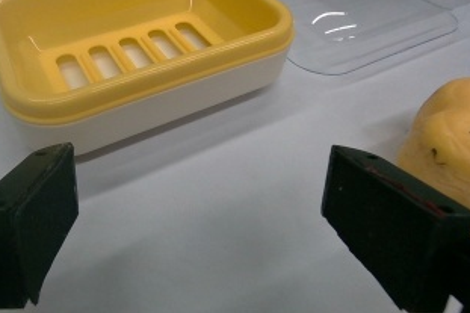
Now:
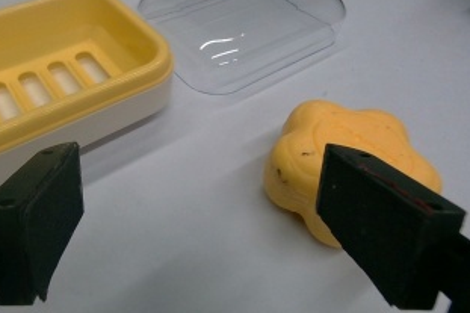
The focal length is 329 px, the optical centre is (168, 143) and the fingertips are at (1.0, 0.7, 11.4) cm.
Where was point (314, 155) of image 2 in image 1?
out of view
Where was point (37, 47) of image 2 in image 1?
[138, 13]
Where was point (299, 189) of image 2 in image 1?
[462, 174]
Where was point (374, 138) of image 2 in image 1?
out of view
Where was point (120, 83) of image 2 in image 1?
[229, 50]
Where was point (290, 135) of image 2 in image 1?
[444, 113]
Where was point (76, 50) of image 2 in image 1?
[176, 20]
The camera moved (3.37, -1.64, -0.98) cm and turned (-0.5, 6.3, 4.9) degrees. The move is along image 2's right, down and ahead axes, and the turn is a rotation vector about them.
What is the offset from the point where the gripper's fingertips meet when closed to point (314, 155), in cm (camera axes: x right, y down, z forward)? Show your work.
In image 1: out of view, so can't triangulate
Estimated depth ≈ 12.5 cm
Right of the camera = (x - centre x) · depth / focal length = (314 - 168) · 12.5 / 329 = 5.5 cm
Down from the camera = (y - centre y) · depth / focal length = (155 - 143) · 12.5 / 329 = 0.5 cm
Offset = (right, down, depth) - fingertips = (5.5, 0.5, 12.5) - (1.0, 0.7, 11.4) = (4.5, -0.2, 1.1) cm
Between the fingers? maybe
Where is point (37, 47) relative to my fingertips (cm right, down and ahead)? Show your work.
In image 1: (138, 13)
Lens distortion: small
With the camera's turn undone = (138, 13) rotated by (0.5, -6.3, -4.9) degrees = (89, 12)
Disparity in x = 89 - 37 = 52 px
Pixels from centre = 89 - 168 = -79 px
Depth = (focal length · move right - pixels from centre · move ahead) / disparity = (329 · 3.37 - (-79) · (-0.98)) / 52 = (1108.73 - 77.42) / 52 = 1031.31 / 52 = 19.8 cm
Right of the camera = (x - centre x) · depth / focal length = (37 - 168) · 19.8 / 329 = -7.9 cm
Down from the camera = (y - centre y) · depth / focal length = (47 - 143) · 19.8 / 329 = -5.8 cm
Offset = (right, down, depth) - fingertips = (-7.9, -5.8, 19.8) - (1.0, 0.7, 11.4) = (-8.9, -6.5, 8.4) cm
Between the fingers? no
